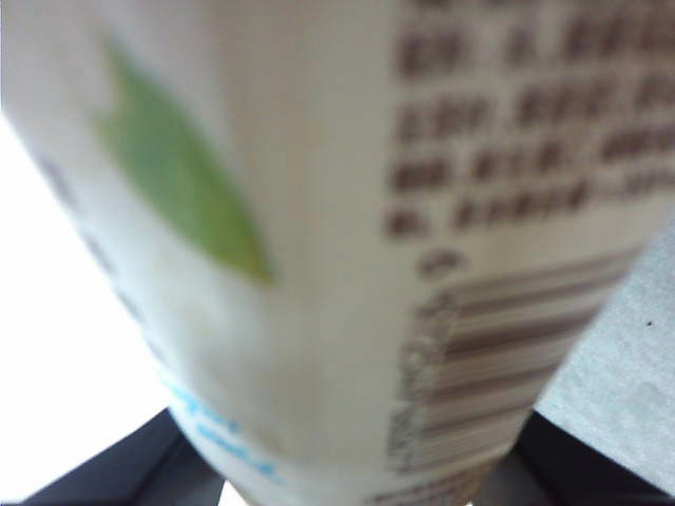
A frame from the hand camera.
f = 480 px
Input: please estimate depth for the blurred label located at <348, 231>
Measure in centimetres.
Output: About 3.9 centimetres
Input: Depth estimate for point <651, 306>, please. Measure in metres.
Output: About 0.240 metres
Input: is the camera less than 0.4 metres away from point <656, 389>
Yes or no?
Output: Yes
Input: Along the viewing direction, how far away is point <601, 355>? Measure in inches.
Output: About 11.1 inches
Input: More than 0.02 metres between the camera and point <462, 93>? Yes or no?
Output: Yes
